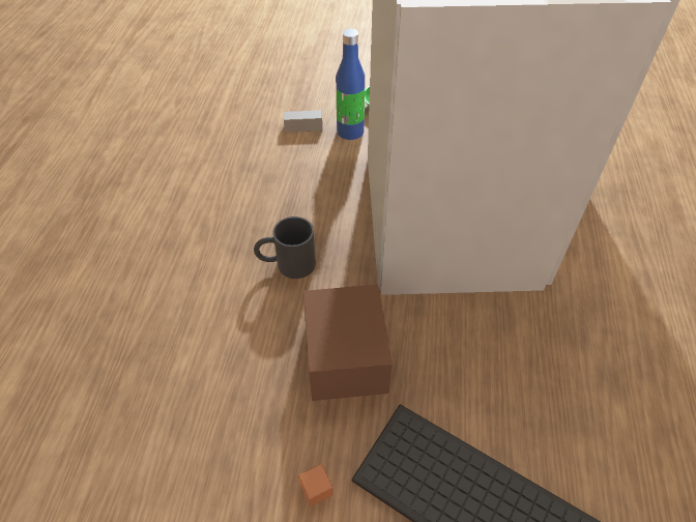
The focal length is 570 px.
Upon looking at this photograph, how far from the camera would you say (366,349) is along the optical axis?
0.81m

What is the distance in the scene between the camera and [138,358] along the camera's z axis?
2.960ft

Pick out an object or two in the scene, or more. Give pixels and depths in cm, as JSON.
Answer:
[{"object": "block", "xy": [302, 121], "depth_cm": 124.3}, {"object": "cube", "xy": [316, 485], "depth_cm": 74.4}, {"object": "box", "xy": [346, 343], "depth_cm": 81.5}, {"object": "mug", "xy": [291, 256], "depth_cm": 95.5}]

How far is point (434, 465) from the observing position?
0.78 m

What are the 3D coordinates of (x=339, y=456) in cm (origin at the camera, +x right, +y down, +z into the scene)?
(-1.2, 27.5, 80.3)

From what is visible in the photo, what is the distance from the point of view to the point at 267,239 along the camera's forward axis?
0.96 metres

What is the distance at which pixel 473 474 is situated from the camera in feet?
2.52

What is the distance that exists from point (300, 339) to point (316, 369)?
0.14m

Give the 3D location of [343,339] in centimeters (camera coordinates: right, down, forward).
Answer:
(-0.7, 11.2, 81.9)

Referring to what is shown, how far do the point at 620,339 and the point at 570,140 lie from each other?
0.37 metres

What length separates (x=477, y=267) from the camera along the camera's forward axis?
36.65 inches

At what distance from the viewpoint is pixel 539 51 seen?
0.63 metres

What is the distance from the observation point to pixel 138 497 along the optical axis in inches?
30.22

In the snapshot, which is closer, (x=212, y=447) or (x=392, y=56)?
(x=392, y=56)

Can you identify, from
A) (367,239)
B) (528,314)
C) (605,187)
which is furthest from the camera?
(605,187)

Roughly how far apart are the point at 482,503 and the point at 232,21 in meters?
1.37

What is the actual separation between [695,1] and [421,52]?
144.8 centimetres

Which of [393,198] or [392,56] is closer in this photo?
[392,56]
